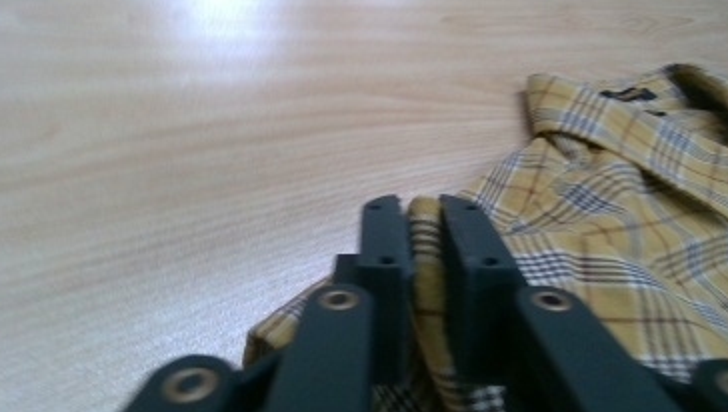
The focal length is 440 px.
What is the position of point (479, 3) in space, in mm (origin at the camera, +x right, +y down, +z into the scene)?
(81, -143, 301)

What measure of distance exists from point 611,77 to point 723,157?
9.9 cm

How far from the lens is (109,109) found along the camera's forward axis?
172 mm

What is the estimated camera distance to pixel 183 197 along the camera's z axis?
0.527ft

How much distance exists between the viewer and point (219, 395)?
55 mm

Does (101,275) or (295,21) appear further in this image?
(295,21)

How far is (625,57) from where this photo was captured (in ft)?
1.07

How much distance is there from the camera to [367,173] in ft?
0.63

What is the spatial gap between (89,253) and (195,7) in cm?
13.5

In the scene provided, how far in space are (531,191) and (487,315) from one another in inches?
5.63

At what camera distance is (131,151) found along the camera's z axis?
0.540 ft

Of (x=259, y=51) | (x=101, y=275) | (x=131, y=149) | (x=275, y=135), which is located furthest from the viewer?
(x=259, y=51)

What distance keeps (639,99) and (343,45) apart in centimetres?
20.4

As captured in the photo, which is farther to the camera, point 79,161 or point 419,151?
point 419,151

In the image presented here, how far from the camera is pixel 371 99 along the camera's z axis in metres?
0.22

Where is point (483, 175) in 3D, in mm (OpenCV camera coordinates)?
(58, -15, 209)

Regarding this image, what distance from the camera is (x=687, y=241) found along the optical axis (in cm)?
20.1

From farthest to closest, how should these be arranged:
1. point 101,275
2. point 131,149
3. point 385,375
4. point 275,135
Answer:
point 275,135 → point 131,149 → point 101,275 → point 385,375

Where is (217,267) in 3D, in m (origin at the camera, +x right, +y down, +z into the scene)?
(-0.050, 0.021, 0.150)

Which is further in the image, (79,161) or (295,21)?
(295,21)

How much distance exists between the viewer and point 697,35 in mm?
397

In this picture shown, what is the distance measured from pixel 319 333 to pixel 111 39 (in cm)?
18.6

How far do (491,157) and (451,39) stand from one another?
0.305 ft
